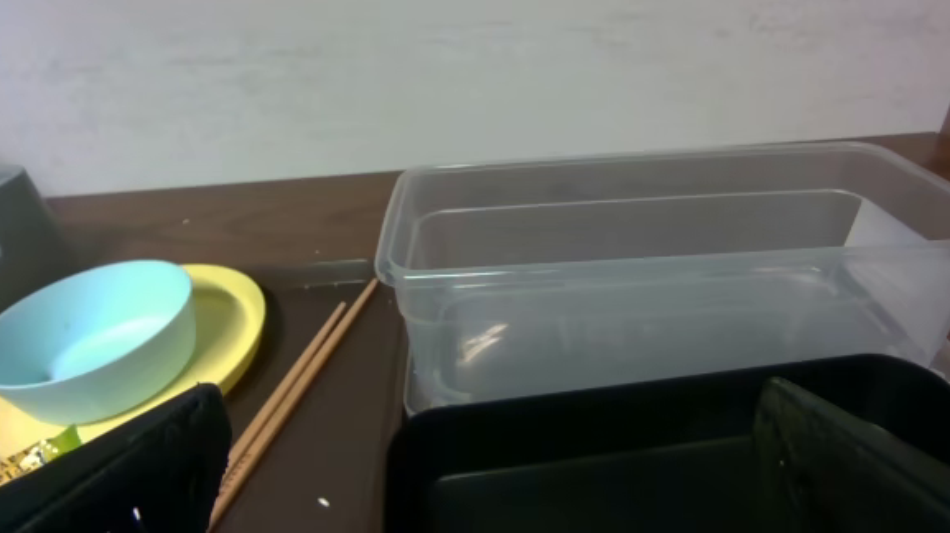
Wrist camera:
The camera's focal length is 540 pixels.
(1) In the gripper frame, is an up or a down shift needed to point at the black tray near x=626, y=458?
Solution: Down.
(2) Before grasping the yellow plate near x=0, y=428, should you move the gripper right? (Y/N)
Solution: N.
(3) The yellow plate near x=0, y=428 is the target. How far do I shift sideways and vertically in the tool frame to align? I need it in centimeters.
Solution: Left by 28.4 centimeters and down by 16.2 centimeters.
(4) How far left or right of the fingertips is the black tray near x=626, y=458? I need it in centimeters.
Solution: Right by 7.2 centimeters.
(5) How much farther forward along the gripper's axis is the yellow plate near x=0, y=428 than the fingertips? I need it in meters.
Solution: 0.162 meters.
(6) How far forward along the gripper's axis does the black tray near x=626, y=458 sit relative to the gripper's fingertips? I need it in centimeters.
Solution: 12.5 centimeters.
